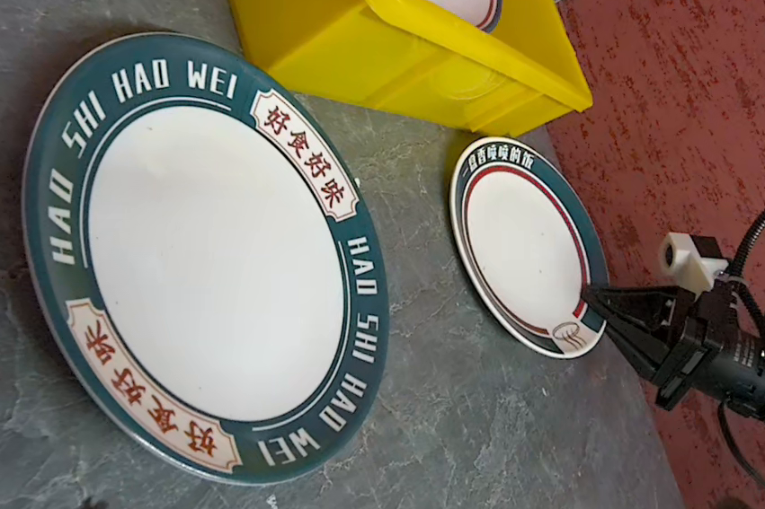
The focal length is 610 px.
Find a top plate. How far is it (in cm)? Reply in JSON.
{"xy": [202, 241], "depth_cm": 25.6}
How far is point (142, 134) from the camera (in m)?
0.249
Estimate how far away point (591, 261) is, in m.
0.554
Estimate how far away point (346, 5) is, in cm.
28.9
